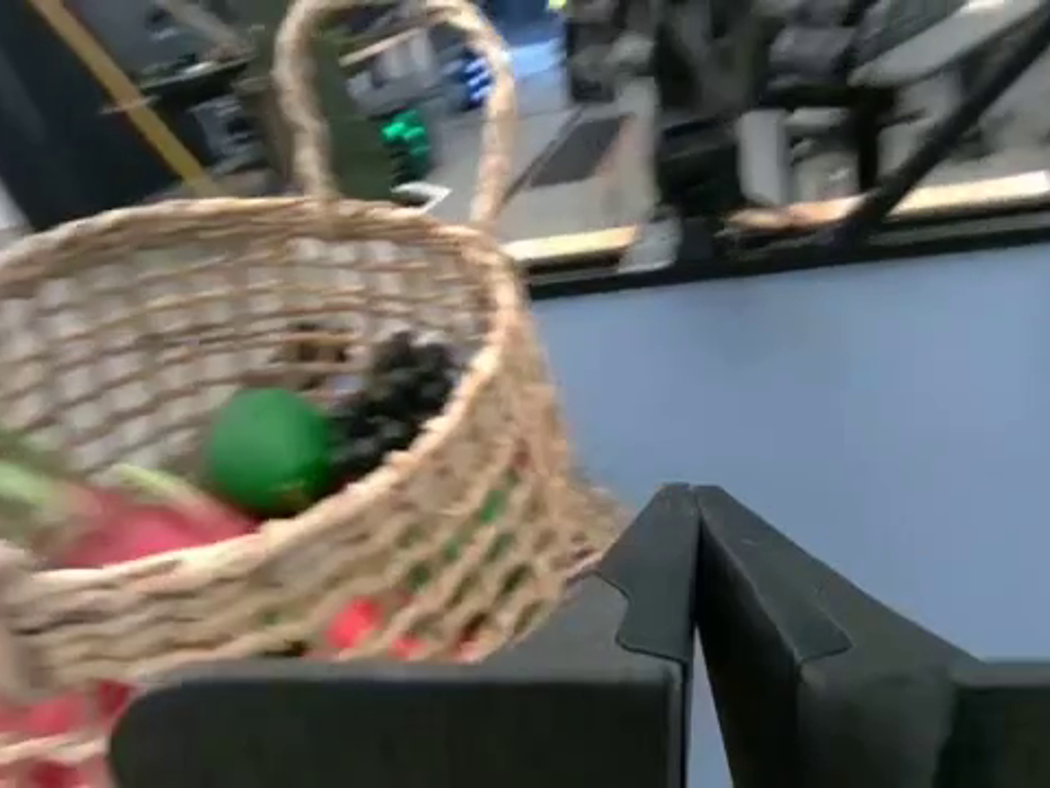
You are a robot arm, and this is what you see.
Prompt: If only the right half of the picture were blacked out, would the green round be mostly blacked out too?
Response: no

Prompt: If the image were mirrored left to right before planning, on which side, left or right, would the looped handle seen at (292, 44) appear?
Response: right

Prompt: If the image were displayed upside down on a monitor, which of the green round or the looped handle would a viewer see further up the screen?
Response: the green round

Prompt: Compared with panning right, does panning the camera left carry less or more chance of the looped handle blocking the middle of the view?
Response: more

